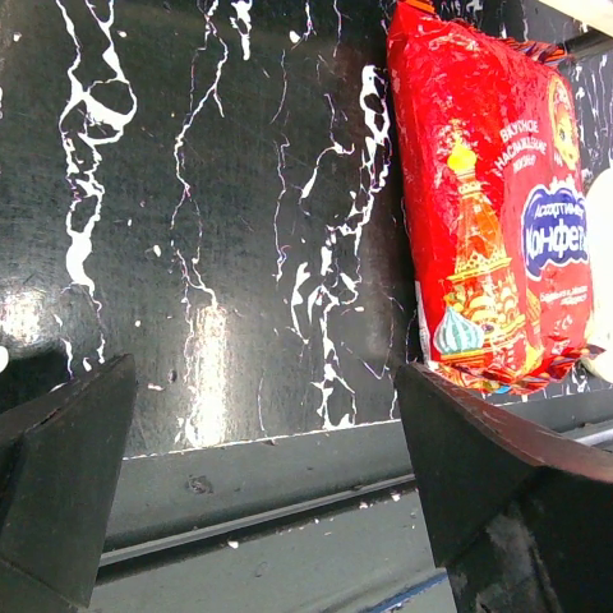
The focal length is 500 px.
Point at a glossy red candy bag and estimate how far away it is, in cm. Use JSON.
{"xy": [487, 127], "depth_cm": 26.9}
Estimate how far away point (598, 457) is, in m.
0.080
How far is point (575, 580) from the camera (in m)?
0.069
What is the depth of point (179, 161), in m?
0.204
